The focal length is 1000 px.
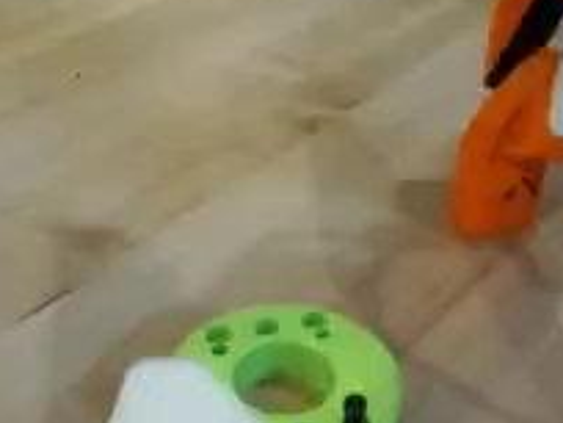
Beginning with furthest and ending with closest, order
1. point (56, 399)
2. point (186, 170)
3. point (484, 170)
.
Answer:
point (186, 170), point (484, 170), point (56, 399)

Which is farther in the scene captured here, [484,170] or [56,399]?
[484,170]

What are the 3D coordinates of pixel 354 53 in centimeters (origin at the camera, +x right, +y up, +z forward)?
(4.8, 10.0, 64.4)

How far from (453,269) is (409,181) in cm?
7.6

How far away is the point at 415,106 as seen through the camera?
58.9 cm

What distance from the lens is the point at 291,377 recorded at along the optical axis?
396mm

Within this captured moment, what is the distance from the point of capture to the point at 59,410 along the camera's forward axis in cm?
38.9

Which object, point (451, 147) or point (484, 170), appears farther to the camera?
point (451, 147)

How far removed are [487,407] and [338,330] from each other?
67 millimetres

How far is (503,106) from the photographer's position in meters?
0.444

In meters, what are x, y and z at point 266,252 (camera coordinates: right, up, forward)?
(-0.006, -0.019, 0.471)

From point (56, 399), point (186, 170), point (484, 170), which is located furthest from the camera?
point (186, 170)

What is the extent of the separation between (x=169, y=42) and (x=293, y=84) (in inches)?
3.60

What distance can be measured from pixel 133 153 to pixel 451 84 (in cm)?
20.2

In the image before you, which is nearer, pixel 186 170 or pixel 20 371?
pixel 20 371

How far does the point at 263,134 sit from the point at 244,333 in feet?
0.606

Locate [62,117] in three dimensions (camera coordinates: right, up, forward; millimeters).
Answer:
(-119, 51, 568)

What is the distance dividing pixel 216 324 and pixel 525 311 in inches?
5.52

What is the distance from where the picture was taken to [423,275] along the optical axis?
1.507ft

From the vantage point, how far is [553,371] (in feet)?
1.342

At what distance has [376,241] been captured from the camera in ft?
1.577

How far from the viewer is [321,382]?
38.6 centimetres

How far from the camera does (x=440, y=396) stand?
396 millimetres
